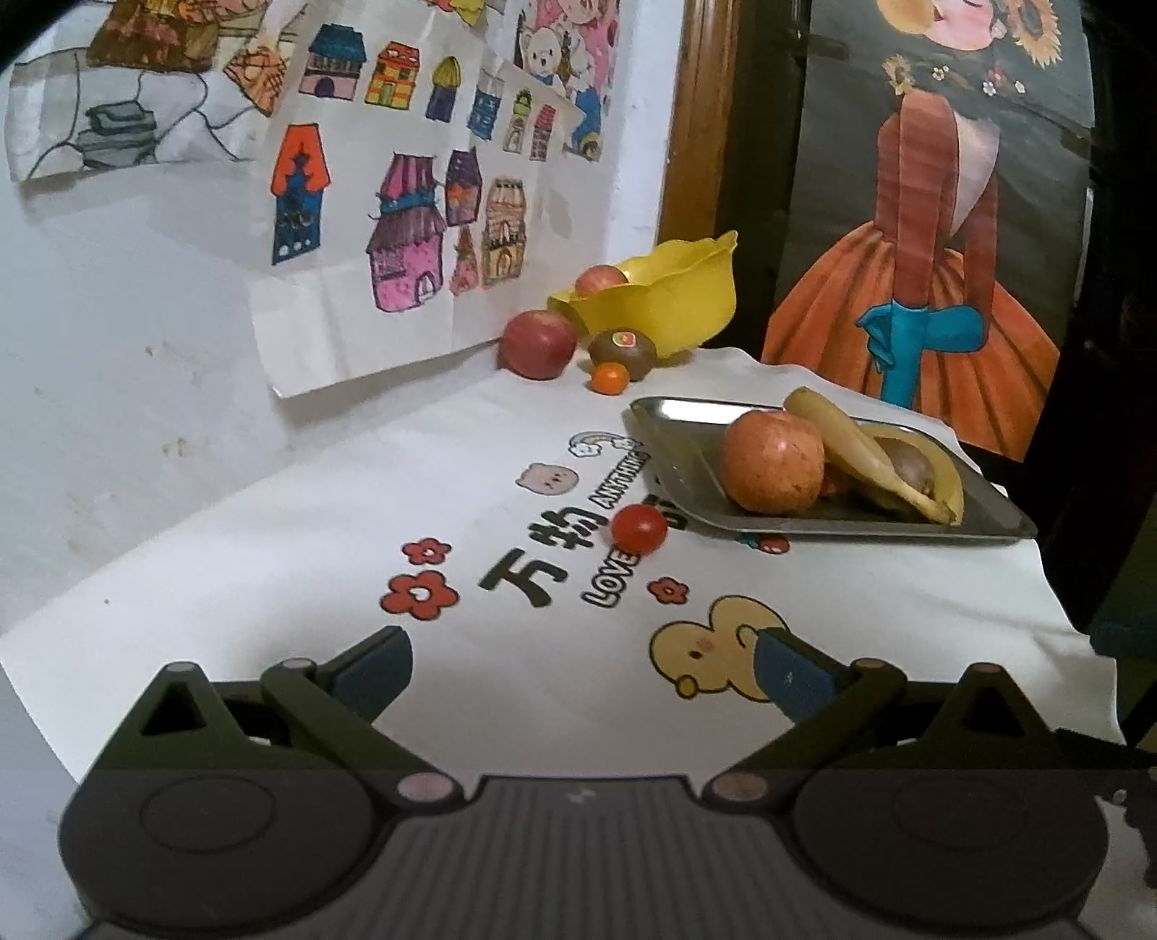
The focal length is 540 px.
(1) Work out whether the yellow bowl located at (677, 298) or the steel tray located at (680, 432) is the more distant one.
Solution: yellow bowl
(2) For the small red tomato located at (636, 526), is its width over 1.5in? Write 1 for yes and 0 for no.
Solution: 0
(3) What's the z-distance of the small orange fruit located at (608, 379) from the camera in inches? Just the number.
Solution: 18.2
